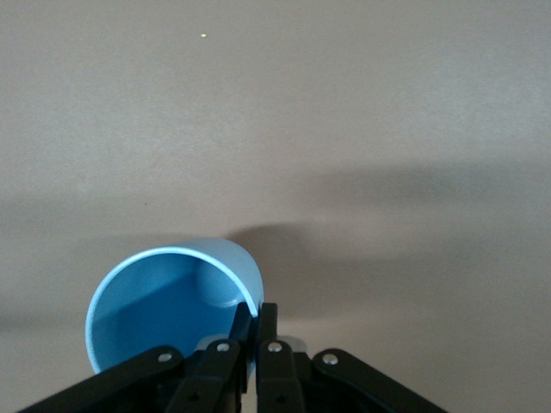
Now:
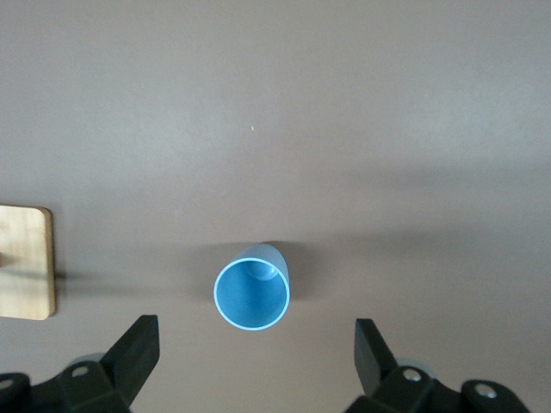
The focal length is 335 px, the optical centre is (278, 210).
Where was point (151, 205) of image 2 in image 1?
[37, 174]
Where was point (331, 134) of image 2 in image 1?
[343, 40]
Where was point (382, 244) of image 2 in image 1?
[432, 229]
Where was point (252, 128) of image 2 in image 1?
[206, 33]
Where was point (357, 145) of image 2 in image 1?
[388, 58]
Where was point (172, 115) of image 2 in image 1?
[64, 13]
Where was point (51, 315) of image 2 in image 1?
out of view
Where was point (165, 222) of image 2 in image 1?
[64, 203]
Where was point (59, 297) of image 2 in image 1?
out of view
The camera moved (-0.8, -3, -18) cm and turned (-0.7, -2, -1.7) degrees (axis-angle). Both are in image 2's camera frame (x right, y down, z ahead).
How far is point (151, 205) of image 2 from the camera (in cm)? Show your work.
Same point in image 1: (37, 174)
Lens distortion: small
With the camera's turn undone = (37, 174) rotated by (0.7, 2, 1.7) degrees = (55, 164)
Shift in x = 55 - 151 = -96 px
Pixels from centre = 55 - 278 = -223 px
Depth = (focal length * move right - pixels from centre * move ahead) / shift = (335 * (-0.8) - (-223) * (-18)) / (-96) = (-268 - 4014) / (-96) = -4282 / (-96) = 44.6 cm
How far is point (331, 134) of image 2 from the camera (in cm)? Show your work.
Same point in image 1: (343, 40)
Lens distortion: small
With the camera's turn undone = (343, 40) rotated by (0.7, 2, 1.7) degrees = (361, 36)
Shift in y = 36 - 134 = -98 px
Pixels from centre = 36 - 210 = -174 px
Depth = (focal length * move down - pixels from centre * move ahead) / shift = (335 * (-3) - (-174) * (-18)) / (-98) = (-1005 - 3132) / (-98) = -4137 / (-98) = 42.2 cm
